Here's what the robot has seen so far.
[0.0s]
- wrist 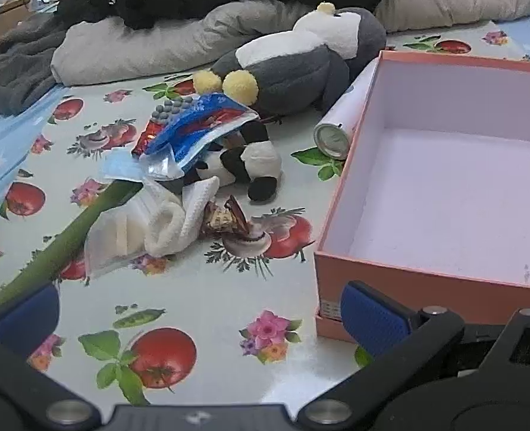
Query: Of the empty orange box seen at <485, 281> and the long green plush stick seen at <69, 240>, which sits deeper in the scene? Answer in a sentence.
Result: The long green plush stick sits farther back.
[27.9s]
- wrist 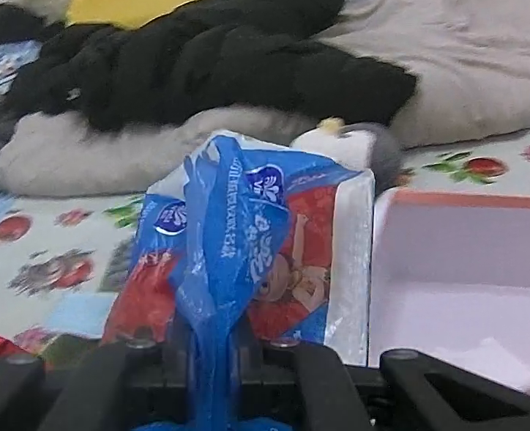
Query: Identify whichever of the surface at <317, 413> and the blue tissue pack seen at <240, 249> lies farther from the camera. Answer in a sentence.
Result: I'd go with the blue tissue pack seen at <240, 249>.
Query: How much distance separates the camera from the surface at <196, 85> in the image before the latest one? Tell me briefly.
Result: Roughly 0.656m.
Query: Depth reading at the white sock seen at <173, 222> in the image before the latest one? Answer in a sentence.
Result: It's roughly 0.496m from the lens.
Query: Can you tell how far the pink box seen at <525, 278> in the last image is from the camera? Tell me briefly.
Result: Looks like 0.565m.
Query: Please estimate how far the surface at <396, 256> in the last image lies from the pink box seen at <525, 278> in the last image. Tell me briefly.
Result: 0.156m
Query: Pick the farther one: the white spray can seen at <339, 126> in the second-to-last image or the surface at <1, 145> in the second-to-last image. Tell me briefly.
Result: Farther: the surface at <1, 145> in the second-to-last image
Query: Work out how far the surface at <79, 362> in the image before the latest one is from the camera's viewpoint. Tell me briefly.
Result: About 0.419m from the camera.
